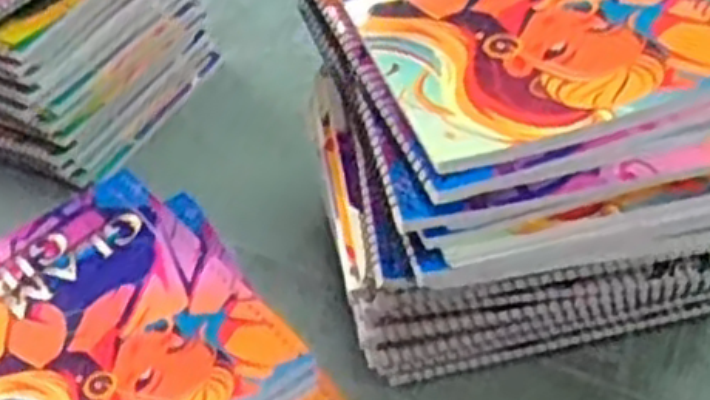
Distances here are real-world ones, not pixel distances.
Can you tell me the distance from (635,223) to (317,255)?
0.235 meters

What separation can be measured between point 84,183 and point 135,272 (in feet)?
0.433

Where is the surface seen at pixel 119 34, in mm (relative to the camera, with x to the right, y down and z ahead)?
(-156, -109, 674)

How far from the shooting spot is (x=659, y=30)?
0.438 meters

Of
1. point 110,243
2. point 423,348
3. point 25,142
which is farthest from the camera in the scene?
point 25,142

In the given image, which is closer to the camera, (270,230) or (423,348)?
(423,348)

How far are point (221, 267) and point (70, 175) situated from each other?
0.163 meters

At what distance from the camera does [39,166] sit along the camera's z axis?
0.669 metres

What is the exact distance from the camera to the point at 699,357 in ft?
1.744

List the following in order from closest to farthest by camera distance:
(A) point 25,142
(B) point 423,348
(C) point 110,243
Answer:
(B) point 423,348, (C) point 110,243, (A) point 25,142

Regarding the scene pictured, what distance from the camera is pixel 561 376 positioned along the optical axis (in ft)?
1.731

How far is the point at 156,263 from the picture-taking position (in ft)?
1.851

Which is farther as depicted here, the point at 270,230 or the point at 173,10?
the point at 173,10

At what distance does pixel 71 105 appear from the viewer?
65.2cm

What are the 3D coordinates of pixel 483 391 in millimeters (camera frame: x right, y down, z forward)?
(68, 101, 524)

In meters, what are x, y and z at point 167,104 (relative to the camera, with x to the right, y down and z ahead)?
(-0.135, -0.068, 0.726)

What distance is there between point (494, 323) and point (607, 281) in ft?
0.195

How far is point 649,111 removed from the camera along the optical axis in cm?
40.0

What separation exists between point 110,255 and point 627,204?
0.303m

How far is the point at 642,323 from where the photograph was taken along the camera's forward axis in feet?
1.779

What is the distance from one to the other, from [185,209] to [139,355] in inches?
4.77

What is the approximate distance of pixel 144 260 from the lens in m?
0.567
